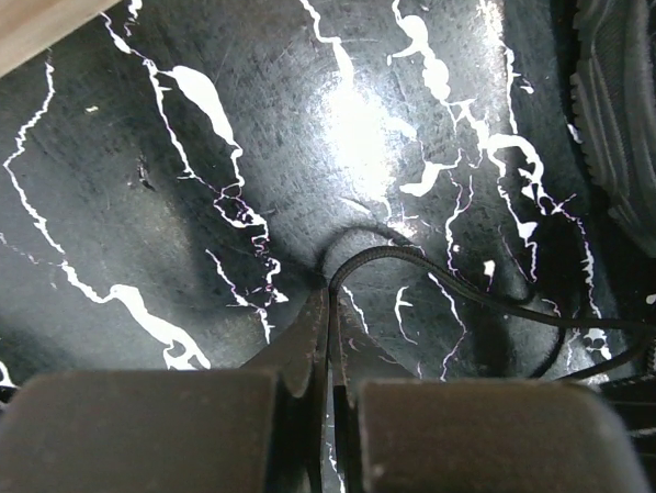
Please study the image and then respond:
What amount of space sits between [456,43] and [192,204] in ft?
0.332

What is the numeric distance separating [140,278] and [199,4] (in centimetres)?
8.7

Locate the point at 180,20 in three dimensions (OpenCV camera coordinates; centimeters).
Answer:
(-4.2, -6.4, 12.2)

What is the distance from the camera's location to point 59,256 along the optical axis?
0.137m

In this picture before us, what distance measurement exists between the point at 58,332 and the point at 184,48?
0.333 ft

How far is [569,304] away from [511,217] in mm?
55

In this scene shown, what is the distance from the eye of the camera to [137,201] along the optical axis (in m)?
0.136

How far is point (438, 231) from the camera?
0.160 meters

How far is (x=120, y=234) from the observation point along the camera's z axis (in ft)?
0.454

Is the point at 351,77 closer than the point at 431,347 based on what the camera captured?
Yes

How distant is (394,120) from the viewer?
143 millimetres

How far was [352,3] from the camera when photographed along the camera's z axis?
0.423ft

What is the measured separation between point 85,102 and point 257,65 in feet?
0.167

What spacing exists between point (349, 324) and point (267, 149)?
0.063 m

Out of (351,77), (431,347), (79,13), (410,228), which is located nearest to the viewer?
(79,13)

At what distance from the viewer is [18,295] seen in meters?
0.139

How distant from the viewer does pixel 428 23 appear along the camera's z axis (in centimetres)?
13.5

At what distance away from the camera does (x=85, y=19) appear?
4.54 inches

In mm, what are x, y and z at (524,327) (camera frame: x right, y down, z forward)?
(87, 36, 185)

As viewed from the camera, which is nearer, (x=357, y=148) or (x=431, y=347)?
(x=357, y=148)

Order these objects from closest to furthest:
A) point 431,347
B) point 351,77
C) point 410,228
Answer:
point 351,77 → point 410,228 → point 431,347

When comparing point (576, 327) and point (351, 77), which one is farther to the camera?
point (576, 327)

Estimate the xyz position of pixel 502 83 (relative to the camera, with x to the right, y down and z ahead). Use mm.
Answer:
(61, -56, 146)
